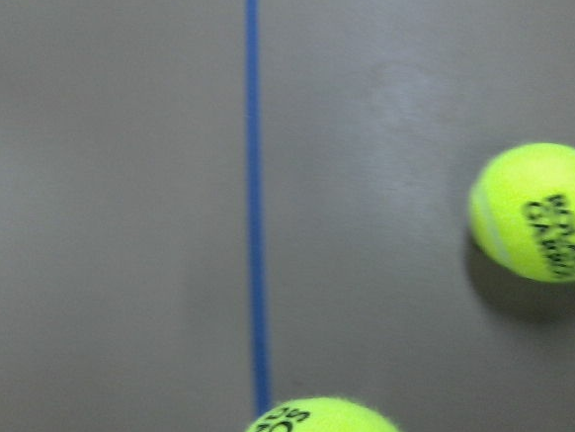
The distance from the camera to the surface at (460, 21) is 33.4 centimetres.
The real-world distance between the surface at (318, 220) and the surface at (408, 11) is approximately 18.0 centimetres.
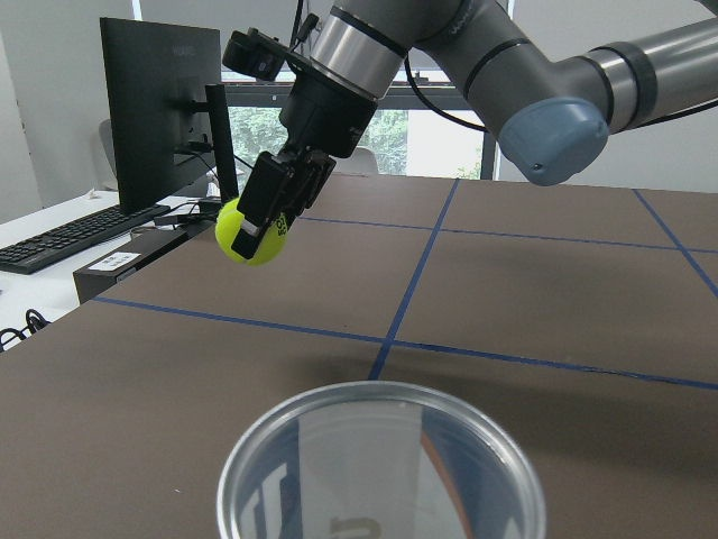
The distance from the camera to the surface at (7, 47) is 184.1 centimetres.
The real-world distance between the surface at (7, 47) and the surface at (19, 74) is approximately 9.4 centimetres.
